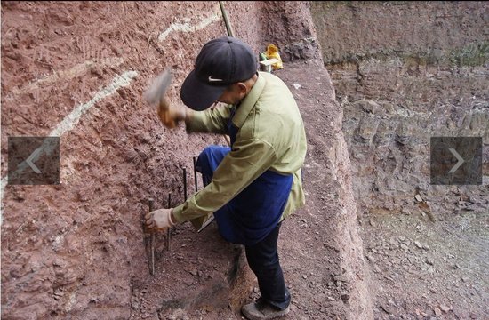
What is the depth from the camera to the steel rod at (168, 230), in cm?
274.2
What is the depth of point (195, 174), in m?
2.93
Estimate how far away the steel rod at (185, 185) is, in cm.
284.9
